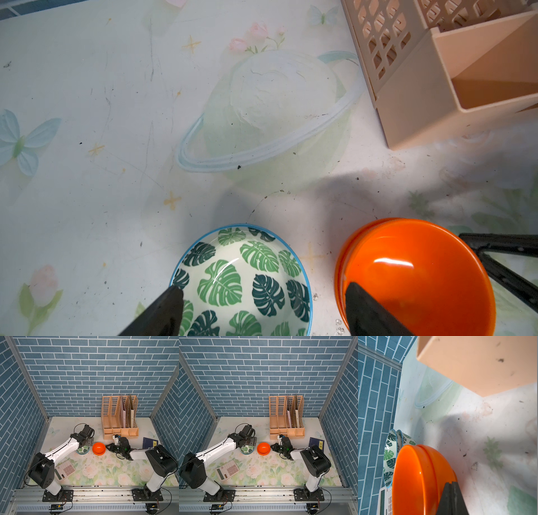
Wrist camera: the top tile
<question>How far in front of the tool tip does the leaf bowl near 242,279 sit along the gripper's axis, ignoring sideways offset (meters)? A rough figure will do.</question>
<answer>Only counting the approach direction, the leaf bowl near 242,279 is forward of the fingertip plane by 0.07 meters.</answer>
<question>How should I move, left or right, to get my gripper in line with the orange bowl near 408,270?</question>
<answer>To line up with the orange bowl near 408,270, the gripper must shift right.</answer>
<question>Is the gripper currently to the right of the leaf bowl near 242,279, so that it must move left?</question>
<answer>Yes.</answer>
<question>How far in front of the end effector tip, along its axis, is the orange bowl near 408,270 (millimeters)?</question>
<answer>Along the tool axis, the orange bowl near 408,270 sits beyond the tool tip by 62 millimeters.</answer>
